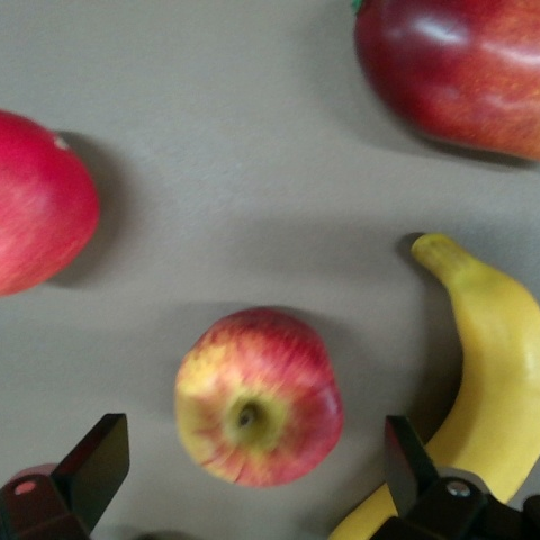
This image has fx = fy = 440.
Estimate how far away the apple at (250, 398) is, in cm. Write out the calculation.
Real span ≈ 6.4 cm
Edges: (176, 414), (334, 382)
Apparent span = √((334 - 176)² + (414 - 382)²) = 161 px
Depth = focal length × real span / apparent span = 440 × 6.4 / 161 = 17.5 cm
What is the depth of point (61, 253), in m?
0.182
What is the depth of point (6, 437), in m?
0.240
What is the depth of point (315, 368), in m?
0.171
